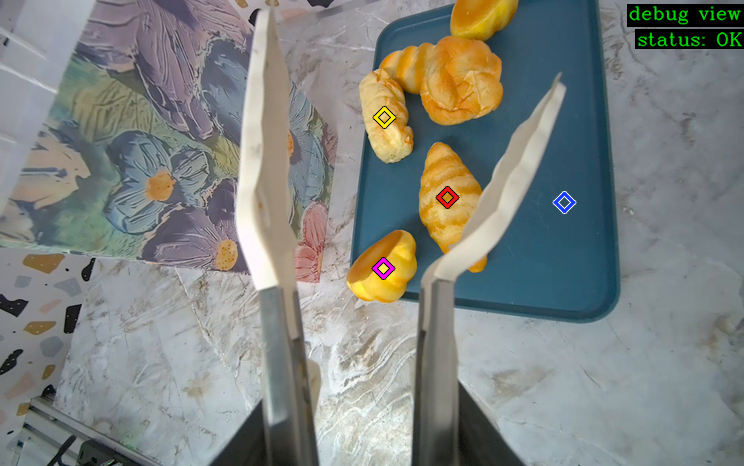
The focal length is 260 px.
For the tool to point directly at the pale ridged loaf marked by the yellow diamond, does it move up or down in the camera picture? Up
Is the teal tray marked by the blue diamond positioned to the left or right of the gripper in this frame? Right
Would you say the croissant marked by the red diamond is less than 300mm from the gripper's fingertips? Yes
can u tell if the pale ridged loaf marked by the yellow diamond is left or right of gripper Right
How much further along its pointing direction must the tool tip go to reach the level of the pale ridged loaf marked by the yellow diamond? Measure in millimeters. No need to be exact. Around 268mm
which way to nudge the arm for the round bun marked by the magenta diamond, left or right Right
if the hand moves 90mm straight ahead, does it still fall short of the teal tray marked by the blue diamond Yes
